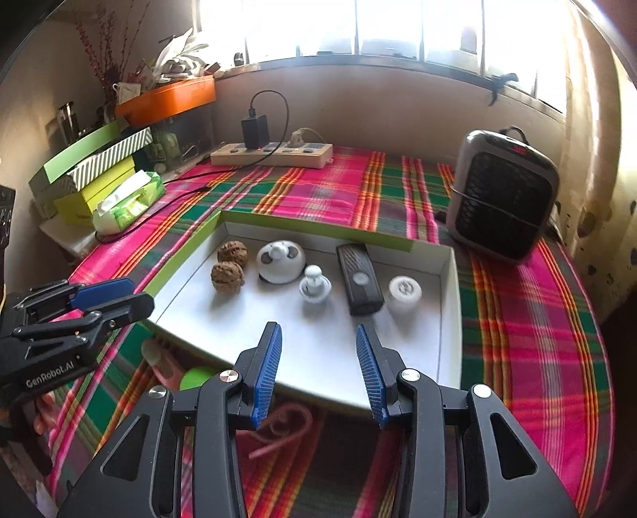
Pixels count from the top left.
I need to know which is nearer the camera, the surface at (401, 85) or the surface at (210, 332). The surface at (210, 332)
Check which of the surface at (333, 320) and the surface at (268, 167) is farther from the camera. The surface at (268, 167)
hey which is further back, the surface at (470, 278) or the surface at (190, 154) The surface at (190, 154)
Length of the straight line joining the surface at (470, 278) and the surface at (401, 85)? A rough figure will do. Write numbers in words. Forty-three centimetres
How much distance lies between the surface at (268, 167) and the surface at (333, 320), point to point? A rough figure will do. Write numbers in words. Thirty-four centimetres
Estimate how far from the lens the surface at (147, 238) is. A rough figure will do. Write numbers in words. Twenty-nine centimetres
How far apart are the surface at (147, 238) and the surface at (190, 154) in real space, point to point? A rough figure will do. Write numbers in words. Thirty-five centimetres
